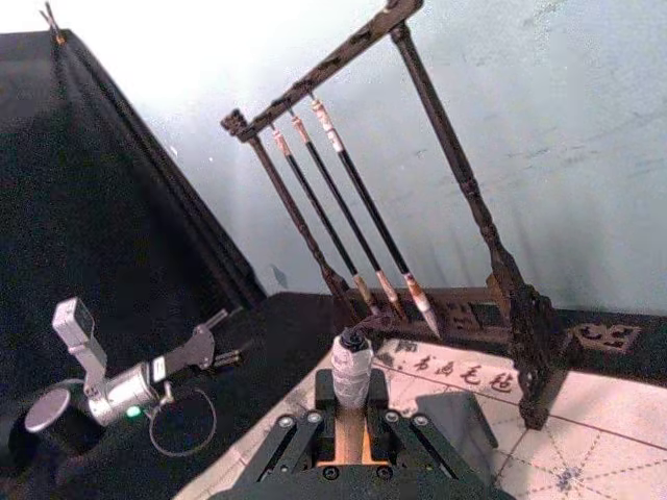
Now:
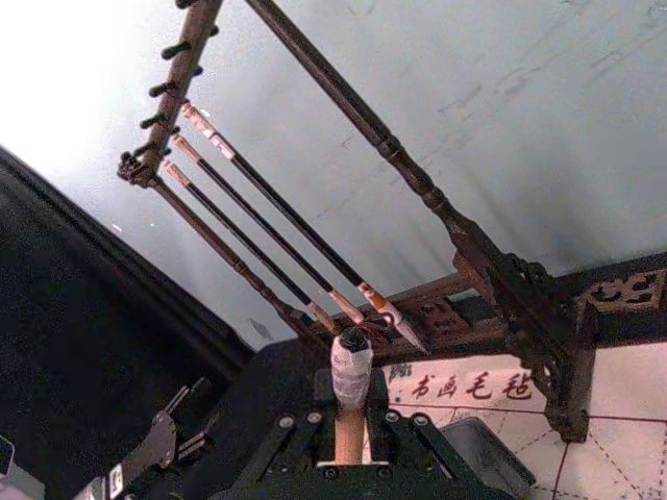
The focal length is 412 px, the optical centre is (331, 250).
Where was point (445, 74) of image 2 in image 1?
[523, 130]
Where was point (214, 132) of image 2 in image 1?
[331, 128]
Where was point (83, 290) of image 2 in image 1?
[132, 199]
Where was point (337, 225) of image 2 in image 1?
[386, 213]
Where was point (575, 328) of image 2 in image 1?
[559, 352]
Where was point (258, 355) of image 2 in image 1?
[273, 298]
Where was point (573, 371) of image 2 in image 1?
[548, 380]
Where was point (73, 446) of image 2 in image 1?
[97, 332]
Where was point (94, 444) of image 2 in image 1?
[114, 335]
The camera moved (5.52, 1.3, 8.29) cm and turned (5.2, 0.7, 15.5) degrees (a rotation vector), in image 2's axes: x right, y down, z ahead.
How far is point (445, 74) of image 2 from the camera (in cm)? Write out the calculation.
Same point in image 1: (523, 130)
Lens distortion: small
With the camera's turn undone = (523, 130) rotated by (-5.2, -0.7, -15.5) degrees = (479, 125)
Parallax in y = 125 - 74 = 51 px
Pixels from centre = 125 - 250 = -125 px
Depth = (focal length * move down - pixels from centre * move ahead) / parallax = (412 * 1.3 - (-125) * 8.29) / 51 = (535.6 - (-1036.25)) / 51 = 1571.85 / 51 = 30.8 cm
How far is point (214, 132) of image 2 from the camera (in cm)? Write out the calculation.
Same point in image 1: (331, 128)
Lens distortion: small
With the camera's turn undone = (331, 128) rotated by (-5.2, -0.7, -15.5) degrees = (299, 172)
Parallax in x = 299 - 214 = 85 px
Pixels from centre = 299 - 331 = -32 px
Depth = (focal length * move right - pixels from centre * move ahead) / parallax = (412 * 5.52 - (-32) * 8.29) / 85 = (2274.24 - (-265.28)) / 85 = 2539.52 / 85 = 29.9 cm
